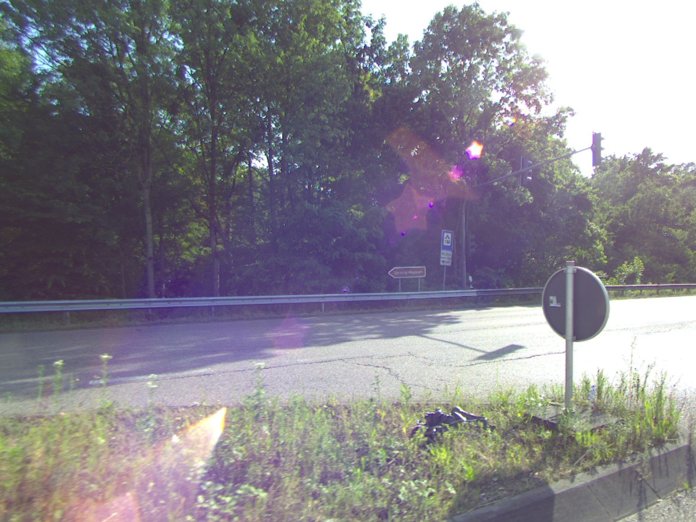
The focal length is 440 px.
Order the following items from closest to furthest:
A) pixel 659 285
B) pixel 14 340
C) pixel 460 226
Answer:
pixel 14 340, pixel 460 226, pixel 659 285

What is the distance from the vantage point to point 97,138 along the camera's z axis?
16.9 m

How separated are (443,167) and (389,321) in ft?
36.8

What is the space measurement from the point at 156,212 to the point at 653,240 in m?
41.2

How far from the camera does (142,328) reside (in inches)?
458

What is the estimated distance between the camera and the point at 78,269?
1637 centimetres

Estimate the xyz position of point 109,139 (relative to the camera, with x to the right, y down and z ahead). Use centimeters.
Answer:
(-881, -431, 1690)

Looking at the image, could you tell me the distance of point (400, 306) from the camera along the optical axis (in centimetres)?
1766

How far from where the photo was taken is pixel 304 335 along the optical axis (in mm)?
9845

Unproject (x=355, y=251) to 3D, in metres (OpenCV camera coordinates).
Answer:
(0.36, -0.40, 19.71)

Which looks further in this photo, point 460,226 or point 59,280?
point 460,226

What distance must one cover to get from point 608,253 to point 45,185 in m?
39.7

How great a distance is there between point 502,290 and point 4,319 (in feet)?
62.9

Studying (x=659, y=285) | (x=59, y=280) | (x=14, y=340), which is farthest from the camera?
(x=659, y=285)

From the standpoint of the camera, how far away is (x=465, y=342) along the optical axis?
8.46 metres

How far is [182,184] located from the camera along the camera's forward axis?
1803 centimetres

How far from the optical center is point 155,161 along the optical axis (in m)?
23.8

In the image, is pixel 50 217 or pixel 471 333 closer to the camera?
pixel 471 333

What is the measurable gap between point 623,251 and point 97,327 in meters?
39.8

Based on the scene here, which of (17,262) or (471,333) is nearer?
(471,333)

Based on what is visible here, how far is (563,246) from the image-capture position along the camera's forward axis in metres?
32.7

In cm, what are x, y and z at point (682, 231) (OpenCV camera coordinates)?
(3540, -305, 4501)

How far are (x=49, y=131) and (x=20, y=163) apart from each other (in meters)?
2.11
